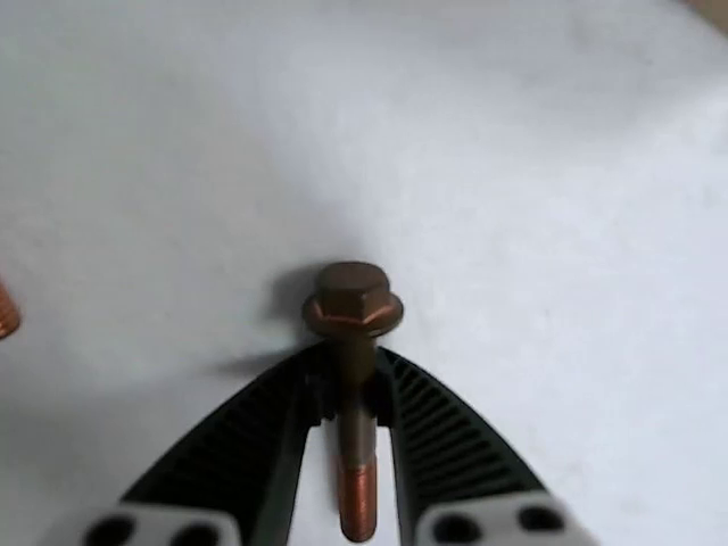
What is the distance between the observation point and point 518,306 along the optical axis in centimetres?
13.3

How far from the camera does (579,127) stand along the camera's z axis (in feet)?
0.384

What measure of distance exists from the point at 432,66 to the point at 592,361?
0.293 feet

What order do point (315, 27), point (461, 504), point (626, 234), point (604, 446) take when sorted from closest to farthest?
point (461, 504) → point (315, 27) → point (626, 234) → point (604, 446)

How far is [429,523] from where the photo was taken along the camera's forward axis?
0.075m

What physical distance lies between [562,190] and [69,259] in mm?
114

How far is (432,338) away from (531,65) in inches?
2.68

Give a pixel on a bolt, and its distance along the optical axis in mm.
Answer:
(353, 309), 109 mm

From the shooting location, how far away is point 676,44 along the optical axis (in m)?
0.115

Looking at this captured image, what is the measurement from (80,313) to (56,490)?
0.054 meters

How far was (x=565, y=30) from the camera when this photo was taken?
11.0 cm

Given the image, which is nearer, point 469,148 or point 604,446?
point 469,148

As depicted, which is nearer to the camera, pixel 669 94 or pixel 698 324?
pixel 669 94

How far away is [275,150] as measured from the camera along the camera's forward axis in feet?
0.364

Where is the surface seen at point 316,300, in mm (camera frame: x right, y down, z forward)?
(-11, 6, 115)

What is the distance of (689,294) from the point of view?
13.8 cm

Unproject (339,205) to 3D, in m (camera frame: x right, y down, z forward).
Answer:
(-0.006, -0.015, 0.117)

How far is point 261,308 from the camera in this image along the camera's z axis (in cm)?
12.6
